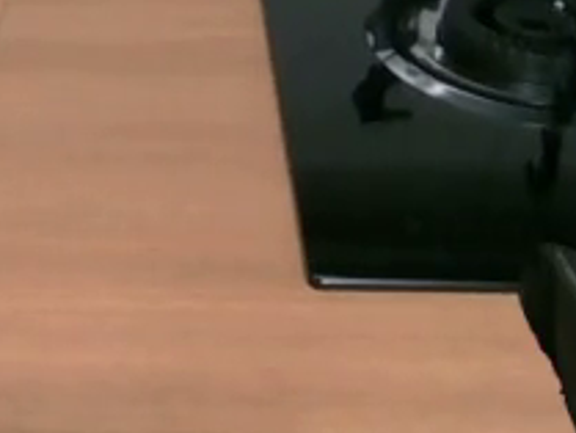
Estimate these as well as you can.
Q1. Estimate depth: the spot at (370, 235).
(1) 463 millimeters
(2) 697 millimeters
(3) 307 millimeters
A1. 1

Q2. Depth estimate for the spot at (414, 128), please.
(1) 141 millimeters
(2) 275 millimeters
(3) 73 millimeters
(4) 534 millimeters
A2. 4

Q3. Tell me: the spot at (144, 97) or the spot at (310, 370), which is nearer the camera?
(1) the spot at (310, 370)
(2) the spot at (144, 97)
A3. 1

